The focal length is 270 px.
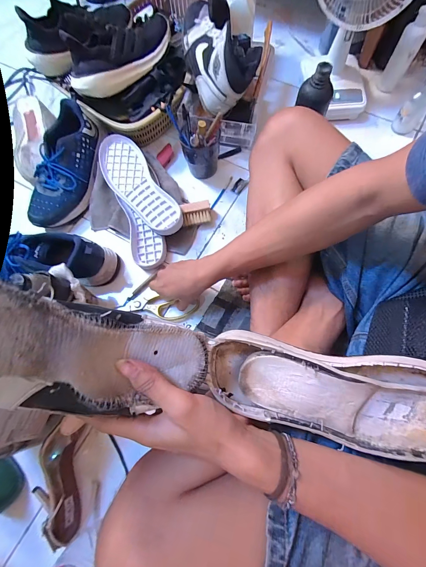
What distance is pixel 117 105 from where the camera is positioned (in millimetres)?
593

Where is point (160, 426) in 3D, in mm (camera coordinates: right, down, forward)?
(-45, 123, 230)

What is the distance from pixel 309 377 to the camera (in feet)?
0.89

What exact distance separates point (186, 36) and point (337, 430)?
2.478 ft

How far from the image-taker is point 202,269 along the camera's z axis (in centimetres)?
43.3

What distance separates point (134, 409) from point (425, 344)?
0.30 meters

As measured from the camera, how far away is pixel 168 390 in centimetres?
21.7

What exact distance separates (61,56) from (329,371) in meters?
0.79

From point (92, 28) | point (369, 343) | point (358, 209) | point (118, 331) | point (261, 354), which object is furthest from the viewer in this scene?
point (92, 28)

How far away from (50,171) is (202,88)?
0.37 meters

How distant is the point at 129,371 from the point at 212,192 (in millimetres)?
516

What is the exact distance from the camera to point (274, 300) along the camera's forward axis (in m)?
0.42

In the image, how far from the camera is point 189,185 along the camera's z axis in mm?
636

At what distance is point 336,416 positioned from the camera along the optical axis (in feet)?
0.93

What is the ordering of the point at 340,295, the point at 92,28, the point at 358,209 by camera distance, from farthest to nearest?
the point at 92,28 → the point at 340,295 → the point at 358,209

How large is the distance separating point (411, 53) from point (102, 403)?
0.91m

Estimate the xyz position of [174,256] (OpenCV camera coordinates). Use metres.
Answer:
(-0.085, -0.059, 0.591)

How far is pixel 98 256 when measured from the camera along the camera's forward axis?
52.8 centimetres

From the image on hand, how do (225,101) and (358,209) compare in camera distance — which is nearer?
(358,209)

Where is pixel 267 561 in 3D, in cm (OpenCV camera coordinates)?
(4.6, 23.6, 22.7)

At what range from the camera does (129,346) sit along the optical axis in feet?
0.73

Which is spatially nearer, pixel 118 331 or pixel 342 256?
pixel 118 331

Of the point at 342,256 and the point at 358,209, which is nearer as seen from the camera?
the point at 358,209
